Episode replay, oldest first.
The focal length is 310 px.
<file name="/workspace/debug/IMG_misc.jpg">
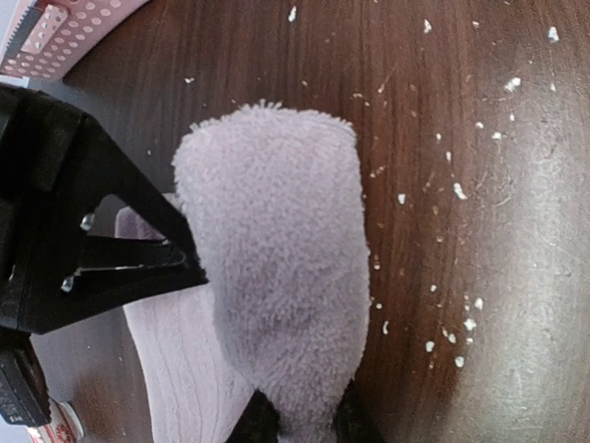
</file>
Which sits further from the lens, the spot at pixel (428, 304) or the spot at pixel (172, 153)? the spot at pixel (172, 153)
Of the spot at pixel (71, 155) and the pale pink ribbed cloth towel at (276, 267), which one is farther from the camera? the pale pink ribbed cloth towel at (276, 267)
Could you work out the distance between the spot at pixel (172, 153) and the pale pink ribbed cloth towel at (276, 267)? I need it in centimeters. 10.1 centimeters
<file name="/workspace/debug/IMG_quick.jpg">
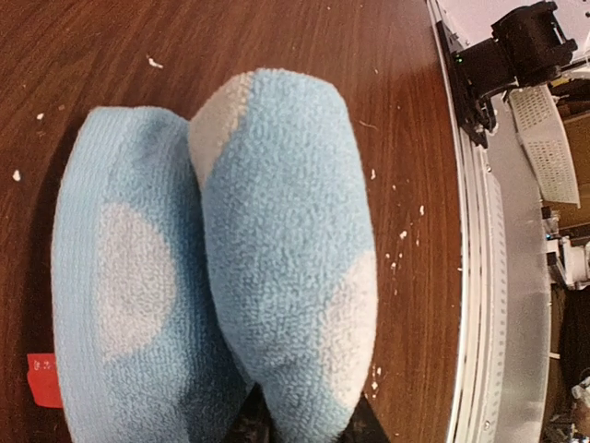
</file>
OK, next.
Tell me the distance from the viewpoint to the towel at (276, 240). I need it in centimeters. 6.6 centimeters
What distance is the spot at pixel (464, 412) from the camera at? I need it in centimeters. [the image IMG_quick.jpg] 20.8 centimeters
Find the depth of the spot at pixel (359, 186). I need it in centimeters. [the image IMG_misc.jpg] 11.3 centimeters
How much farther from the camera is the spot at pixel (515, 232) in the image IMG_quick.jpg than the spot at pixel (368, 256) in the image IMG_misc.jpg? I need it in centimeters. 25.5 centimeters
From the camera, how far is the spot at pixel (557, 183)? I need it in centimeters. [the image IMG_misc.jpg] 8.3 centimeters
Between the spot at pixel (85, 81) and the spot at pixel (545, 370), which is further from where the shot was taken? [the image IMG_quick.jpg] the spot at pixel (545, 370)
